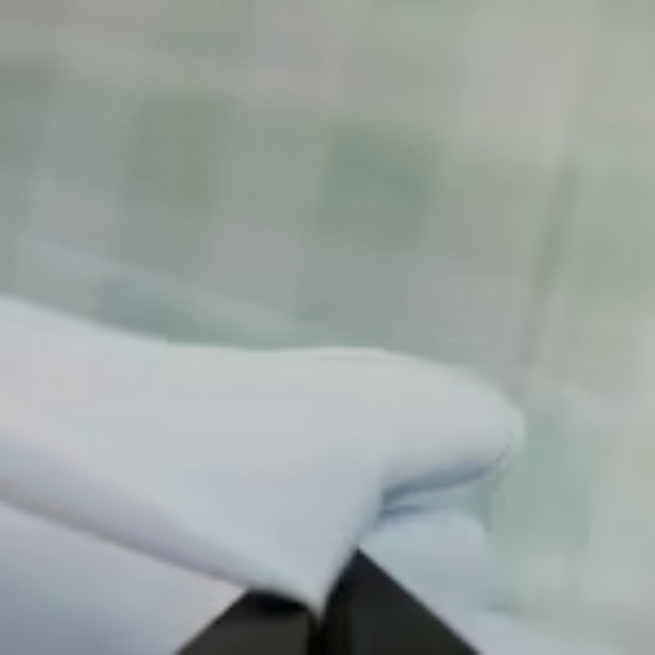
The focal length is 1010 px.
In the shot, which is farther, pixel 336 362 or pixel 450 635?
pixel 336 362

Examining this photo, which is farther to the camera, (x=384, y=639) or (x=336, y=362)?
(x=336, y=362)

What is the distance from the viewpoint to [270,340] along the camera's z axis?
0.371m

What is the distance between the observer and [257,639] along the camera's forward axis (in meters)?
0.143

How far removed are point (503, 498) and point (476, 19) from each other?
0.164 metres

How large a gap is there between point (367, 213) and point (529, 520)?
0.121 metres

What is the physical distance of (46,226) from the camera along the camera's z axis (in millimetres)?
405

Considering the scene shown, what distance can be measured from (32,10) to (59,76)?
3.1cm

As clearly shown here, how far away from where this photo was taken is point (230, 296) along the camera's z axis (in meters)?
0.376

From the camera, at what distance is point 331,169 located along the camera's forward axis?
365mm

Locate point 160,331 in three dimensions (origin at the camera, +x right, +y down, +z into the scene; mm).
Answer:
(-64, 2, 386)

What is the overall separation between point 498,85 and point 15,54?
19.9cm

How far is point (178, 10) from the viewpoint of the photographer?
0.390 meters

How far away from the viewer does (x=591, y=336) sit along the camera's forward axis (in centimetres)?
33.1

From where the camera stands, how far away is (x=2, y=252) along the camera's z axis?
41.1 cm

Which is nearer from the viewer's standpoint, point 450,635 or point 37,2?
point 450,635

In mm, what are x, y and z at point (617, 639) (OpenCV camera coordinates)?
(94, 101, 322)

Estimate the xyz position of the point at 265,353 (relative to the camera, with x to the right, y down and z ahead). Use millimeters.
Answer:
(-23, 10, 372)

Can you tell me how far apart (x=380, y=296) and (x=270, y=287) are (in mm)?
42

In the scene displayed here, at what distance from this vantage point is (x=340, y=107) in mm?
364

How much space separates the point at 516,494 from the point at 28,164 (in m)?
0.232
